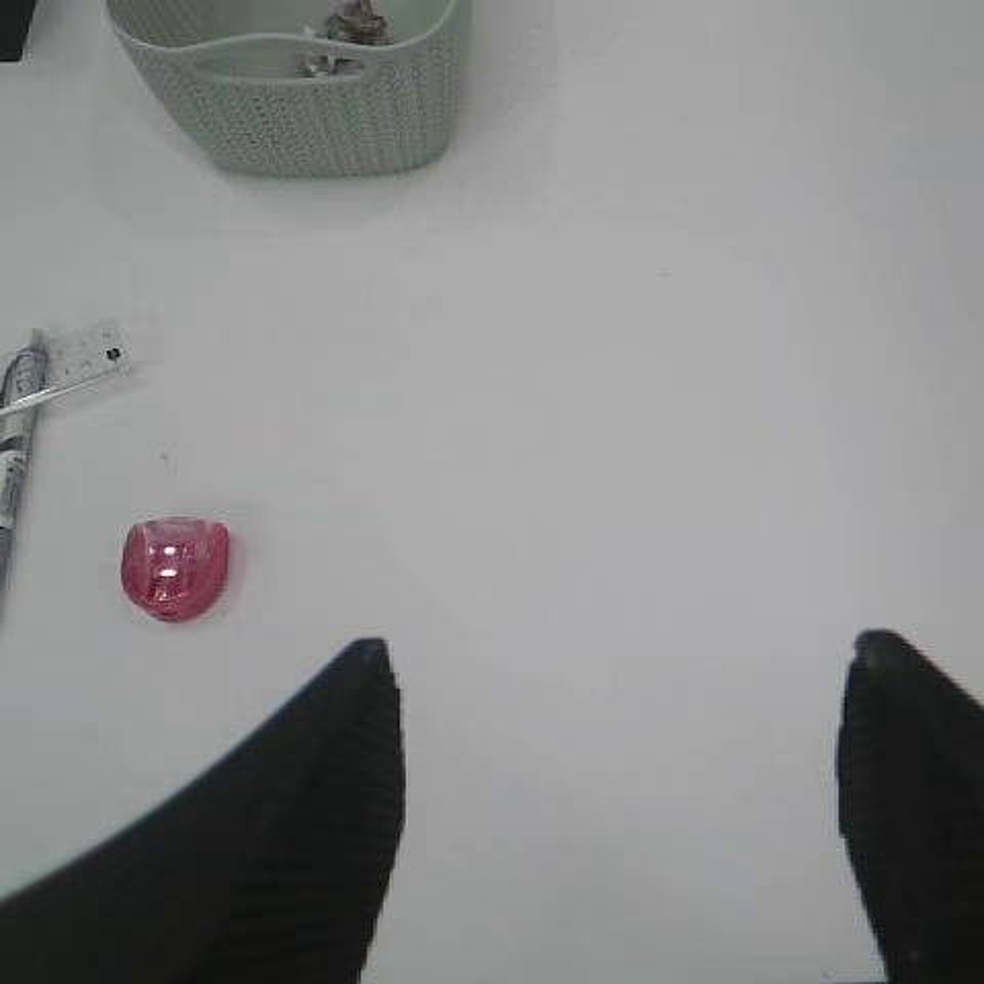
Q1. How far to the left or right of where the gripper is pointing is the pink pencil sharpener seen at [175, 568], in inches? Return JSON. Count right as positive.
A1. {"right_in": -6.7}

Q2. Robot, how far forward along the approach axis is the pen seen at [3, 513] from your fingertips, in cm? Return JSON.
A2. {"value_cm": 27.3}

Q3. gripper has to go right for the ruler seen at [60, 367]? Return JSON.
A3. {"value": false}

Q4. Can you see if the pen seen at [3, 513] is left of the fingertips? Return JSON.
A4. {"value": true}

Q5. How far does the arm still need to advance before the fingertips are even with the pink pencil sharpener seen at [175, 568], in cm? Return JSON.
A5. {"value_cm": 24.8}

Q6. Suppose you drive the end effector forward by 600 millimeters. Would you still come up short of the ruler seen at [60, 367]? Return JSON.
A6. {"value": false}

